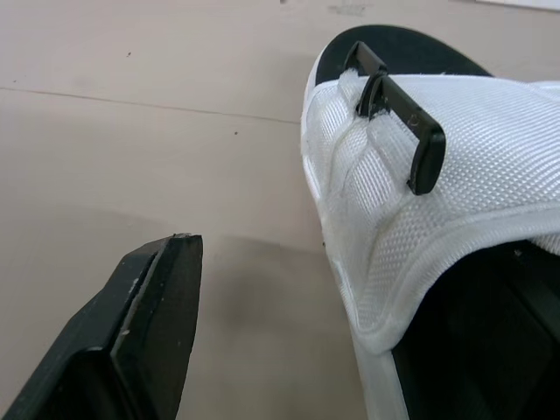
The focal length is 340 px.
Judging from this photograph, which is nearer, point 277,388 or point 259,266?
point 277,388

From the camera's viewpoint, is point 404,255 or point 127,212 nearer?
point 404,255

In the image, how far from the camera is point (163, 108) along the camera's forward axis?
0.538 feet

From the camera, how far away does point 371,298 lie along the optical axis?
0.081 m

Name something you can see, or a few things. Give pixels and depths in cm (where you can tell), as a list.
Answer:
- white sandal (455, 200): 6.8 cm
- table (158, 130)

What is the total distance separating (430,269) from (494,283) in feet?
0.036

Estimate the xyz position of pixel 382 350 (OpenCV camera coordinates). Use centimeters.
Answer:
(2.4, 3.3, 8.1)

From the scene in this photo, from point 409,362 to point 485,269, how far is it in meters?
0.029

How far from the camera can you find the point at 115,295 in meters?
0.063

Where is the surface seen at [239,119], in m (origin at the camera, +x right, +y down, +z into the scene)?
(-0.020, -0.043, 0.161)

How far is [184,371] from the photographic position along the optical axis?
7.8 cm

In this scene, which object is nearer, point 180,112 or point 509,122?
point 509,122

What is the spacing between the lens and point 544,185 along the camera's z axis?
0.222 feet

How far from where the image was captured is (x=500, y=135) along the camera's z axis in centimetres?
8.0

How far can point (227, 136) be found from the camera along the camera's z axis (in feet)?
0.507

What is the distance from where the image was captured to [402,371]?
0.259 ft

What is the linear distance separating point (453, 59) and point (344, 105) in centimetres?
8.2
